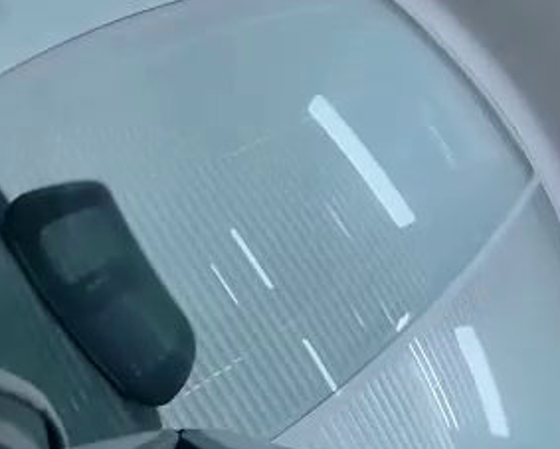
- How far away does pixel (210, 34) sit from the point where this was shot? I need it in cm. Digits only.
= 76.4
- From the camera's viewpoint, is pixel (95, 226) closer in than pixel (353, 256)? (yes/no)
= yes
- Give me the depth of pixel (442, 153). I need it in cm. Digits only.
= 91.1
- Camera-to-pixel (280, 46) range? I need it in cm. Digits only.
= 82.9
